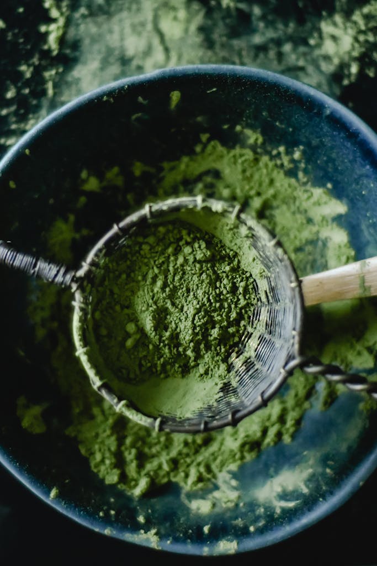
Q1. How much is the width of the wire mesh screen? Use centimeters. Answer in JSON.
A1. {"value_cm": 6.8}

Q2. Find the depth of the wire mesh screen. Use centimeters. Answer in JSON.
A2. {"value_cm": 24.2}

